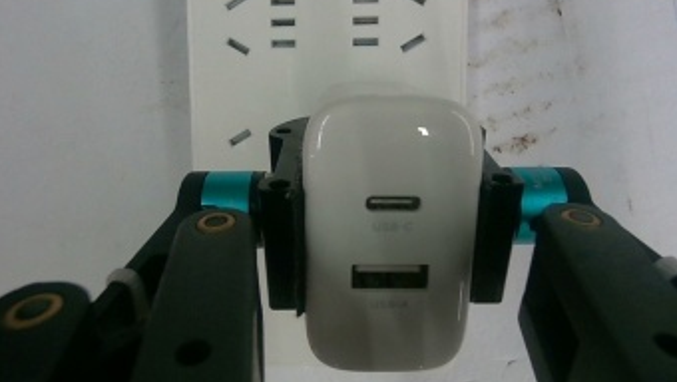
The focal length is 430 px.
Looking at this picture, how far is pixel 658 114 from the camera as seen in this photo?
153 mm

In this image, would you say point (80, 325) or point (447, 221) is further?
point (447, 221)

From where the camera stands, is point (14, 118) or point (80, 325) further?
point (14, 118)

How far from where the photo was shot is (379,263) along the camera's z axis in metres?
0.085

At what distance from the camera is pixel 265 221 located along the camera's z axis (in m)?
0.082

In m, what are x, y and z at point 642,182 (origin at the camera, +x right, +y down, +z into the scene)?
(0.111, -0.003, 0.157)

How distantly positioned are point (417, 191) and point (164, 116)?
12.4 cm

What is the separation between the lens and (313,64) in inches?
5.22

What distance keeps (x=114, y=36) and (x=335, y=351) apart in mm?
148

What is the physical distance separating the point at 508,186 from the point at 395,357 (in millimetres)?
42

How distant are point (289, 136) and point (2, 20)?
0.489ft

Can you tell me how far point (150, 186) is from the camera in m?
0.174

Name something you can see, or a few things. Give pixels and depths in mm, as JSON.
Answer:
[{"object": "white USB charger", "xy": [391, 237], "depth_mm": 83}]

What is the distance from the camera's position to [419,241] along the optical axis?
8.4 cm

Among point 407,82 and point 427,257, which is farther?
point 407,82

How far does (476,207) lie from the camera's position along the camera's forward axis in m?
0.083

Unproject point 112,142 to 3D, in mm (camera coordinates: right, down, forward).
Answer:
(-91, -20, 173)

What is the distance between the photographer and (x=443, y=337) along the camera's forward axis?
8.9 centimetres
